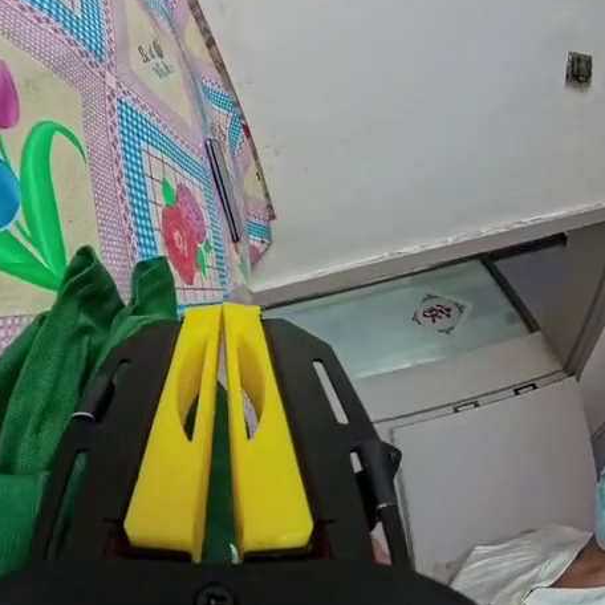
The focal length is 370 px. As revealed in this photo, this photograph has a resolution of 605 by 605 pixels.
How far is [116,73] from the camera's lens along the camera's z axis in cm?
35.6

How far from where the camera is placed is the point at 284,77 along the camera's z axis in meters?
1.000

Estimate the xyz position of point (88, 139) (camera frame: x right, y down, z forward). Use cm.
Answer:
(-18.4, -14.9, 27.6)

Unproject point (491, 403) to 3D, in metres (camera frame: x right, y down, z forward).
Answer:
(1.307, 0.661, 2.350)

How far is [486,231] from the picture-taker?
4.619ft

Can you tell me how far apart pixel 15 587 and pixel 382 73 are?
1.259 metres

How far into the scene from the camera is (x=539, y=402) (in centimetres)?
220.8

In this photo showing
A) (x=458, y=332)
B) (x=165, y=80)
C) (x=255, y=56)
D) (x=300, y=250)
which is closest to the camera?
(x=165, y=80)

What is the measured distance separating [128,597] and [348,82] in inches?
48.25

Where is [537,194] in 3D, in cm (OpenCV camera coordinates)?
(94.8, -42.2, 131.7)

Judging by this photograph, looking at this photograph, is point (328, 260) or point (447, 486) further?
point (447, 486)

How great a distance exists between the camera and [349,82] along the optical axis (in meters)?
1.026

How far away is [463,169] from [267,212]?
2.365 ft

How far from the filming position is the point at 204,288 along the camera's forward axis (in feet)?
1.717

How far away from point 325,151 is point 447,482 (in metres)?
2.016

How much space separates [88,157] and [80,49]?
13.3cm

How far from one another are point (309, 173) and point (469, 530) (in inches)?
82.60

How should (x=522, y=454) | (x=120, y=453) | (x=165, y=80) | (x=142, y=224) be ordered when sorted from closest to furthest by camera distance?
(x=120, y=453)
(x=142, y=224)
(x=165, y=80)
(x=522, y=454)

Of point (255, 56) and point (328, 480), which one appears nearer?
point (328, 480)

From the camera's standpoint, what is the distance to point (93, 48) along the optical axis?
1.006ft

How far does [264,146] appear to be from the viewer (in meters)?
1.136

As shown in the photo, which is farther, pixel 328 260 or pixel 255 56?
pixel 328 260

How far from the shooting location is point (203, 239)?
563mm
